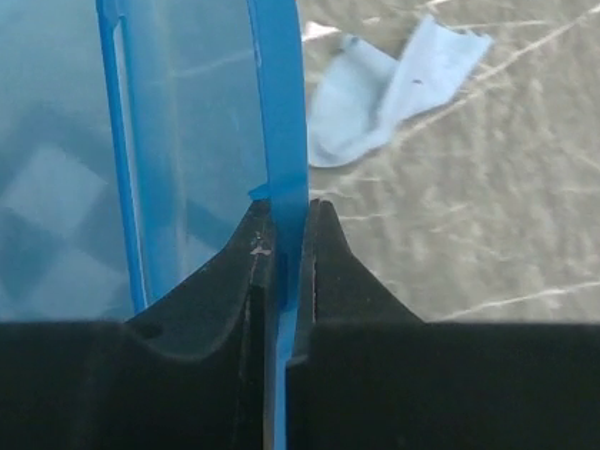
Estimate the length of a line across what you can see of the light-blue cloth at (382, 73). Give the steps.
Physical size ≈ 5.8 cm
Endpoints: (359, 39), (411, 117)
Size in the image = sqrt((411 - 359)^2 + (117 - 39)^2) = 94 px
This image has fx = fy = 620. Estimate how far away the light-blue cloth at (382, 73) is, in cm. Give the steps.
Depth = focal length * physical size / size in the image = 620 * 5.8 / 94 = 38.3 cm
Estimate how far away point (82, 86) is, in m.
0.191
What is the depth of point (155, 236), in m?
0.188
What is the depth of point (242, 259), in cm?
10.3
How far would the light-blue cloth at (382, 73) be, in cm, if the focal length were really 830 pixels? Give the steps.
Depth = focal length * physical size / size in the image = 830 * 5.8 / 94 = 51.2 cm
